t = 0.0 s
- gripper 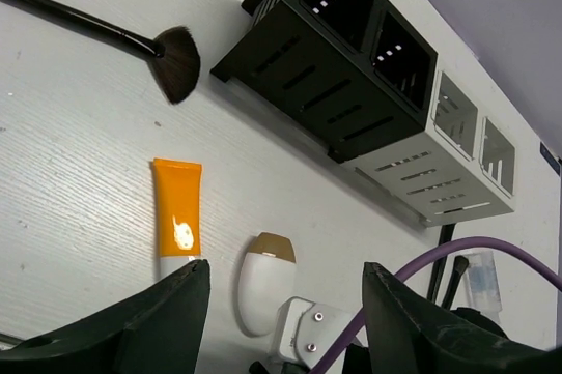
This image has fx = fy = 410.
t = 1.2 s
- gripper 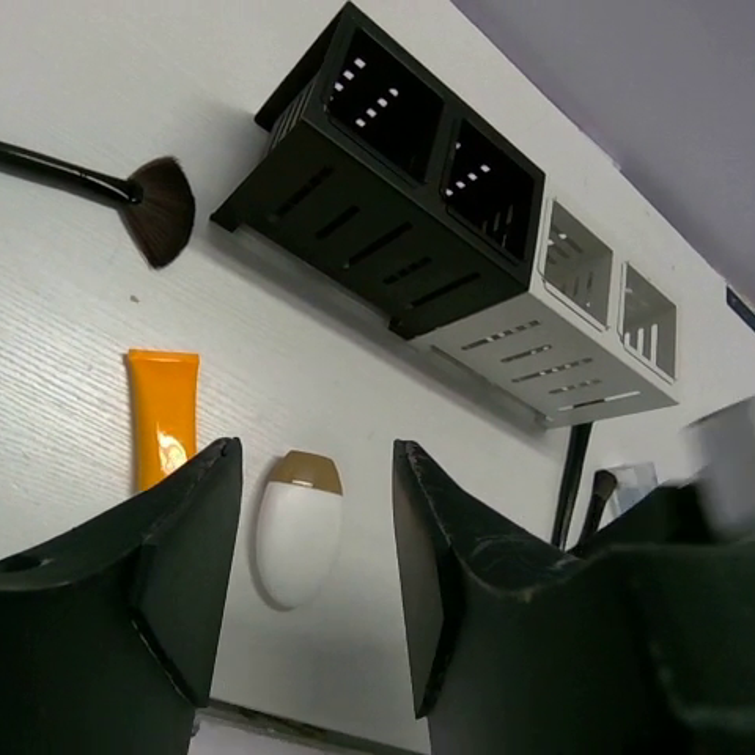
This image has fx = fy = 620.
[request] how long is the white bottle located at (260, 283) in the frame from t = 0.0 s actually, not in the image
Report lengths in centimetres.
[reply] 10.2
